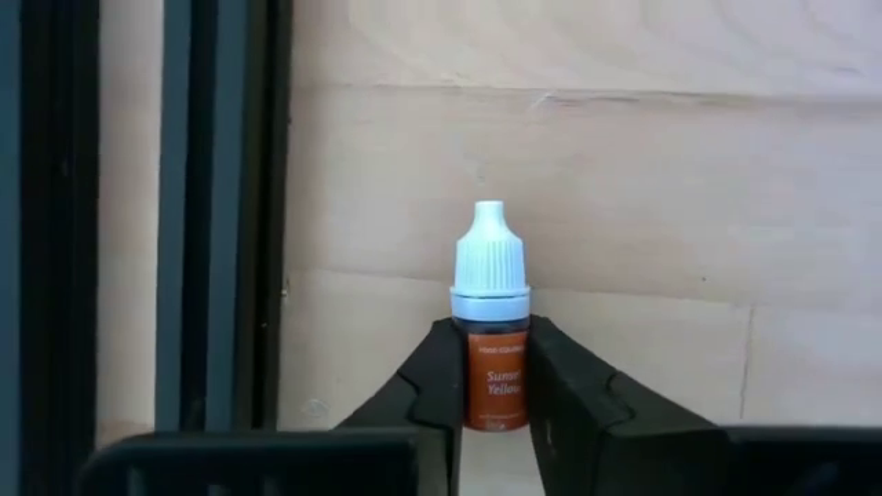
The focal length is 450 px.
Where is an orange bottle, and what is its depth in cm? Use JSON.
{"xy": [491, 290], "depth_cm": 8.8}
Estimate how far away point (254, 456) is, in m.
0.035
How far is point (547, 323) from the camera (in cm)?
9.7
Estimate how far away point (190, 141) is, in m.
0.095
